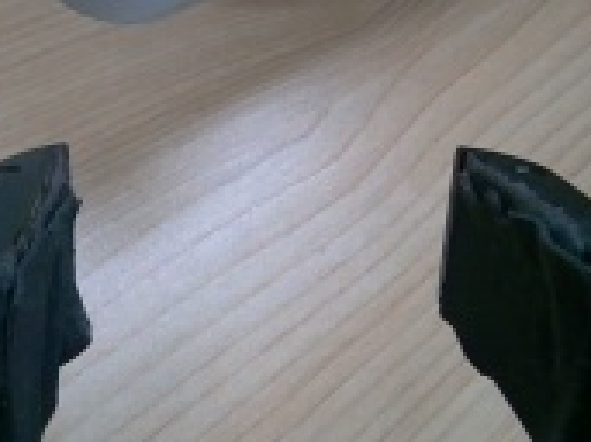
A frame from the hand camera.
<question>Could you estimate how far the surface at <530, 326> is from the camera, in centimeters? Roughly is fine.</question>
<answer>9 centimeters</answer>
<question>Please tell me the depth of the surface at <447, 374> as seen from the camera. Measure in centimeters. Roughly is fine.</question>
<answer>19 centimeters</answer>
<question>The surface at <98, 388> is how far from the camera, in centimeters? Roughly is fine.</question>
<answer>15 centimeters</answer>
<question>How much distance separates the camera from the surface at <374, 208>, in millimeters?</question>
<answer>199 millimeters</answer>
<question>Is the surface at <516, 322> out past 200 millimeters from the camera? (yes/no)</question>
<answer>no</answer>
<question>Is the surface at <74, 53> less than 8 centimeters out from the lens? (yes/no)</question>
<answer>no</answer>
